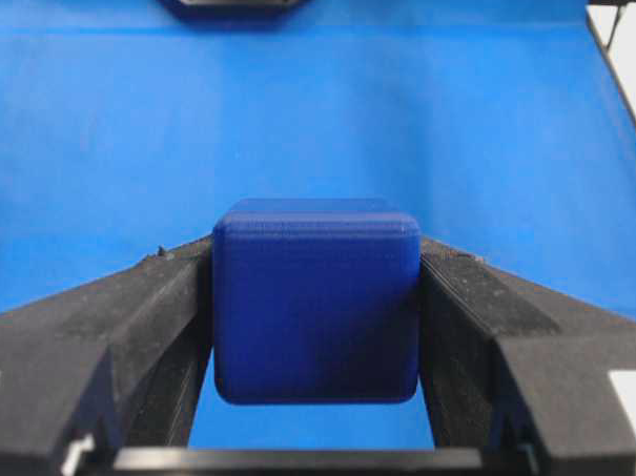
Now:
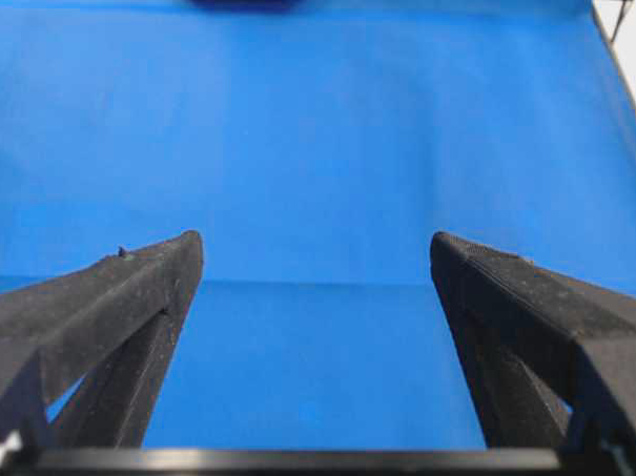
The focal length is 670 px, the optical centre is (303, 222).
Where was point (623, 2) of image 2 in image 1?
[618, 8]
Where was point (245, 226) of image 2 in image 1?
hidden
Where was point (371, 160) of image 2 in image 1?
[364, 178]
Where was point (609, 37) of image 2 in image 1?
[604, 44]
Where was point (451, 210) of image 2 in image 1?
[446, 227]
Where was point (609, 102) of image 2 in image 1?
[605, 111]
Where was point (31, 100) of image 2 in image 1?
[22, 127]
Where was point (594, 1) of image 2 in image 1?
[588, 8]
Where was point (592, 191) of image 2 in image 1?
[589, 203]
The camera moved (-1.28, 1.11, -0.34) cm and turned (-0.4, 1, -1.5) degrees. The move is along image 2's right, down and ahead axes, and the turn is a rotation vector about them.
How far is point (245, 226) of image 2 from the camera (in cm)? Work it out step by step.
Same point in image 1: hidden, so can't triangulate
Depth: about 44.9 cm
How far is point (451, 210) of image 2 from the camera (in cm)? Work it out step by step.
Same point in image 1: (446, 227)
Lens distortion: small
Corrected for the turn = (446, 227) rotated by (0.4, -1, 1.5) degrees = (434, 226)
Parallax in x = 434 - 451 = -17 px
Pixels from centre = 434 - 303 = 131 px
Depth = (focal length * move right - pixels from centre * move ahead) / parallax = (670 * (-1.28) - 131 * (-0.34)) / (-17) = (-857.6 - (-44.54)) / (-17) = -813.06 / (-17) = 47.8 cm
